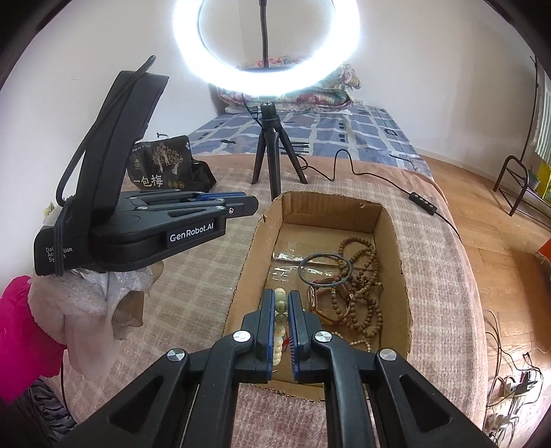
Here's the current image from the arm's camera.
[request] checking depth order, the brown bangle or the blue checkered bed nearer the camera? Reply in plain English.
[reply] Of the two, the brown bangle and the blue checkered bed, the one nearest the camera is the brown bangle.
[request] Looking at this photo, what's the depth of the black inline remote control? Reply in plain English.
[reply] The distance from the camera to the black inline remote control comes out to 35.4 cm.
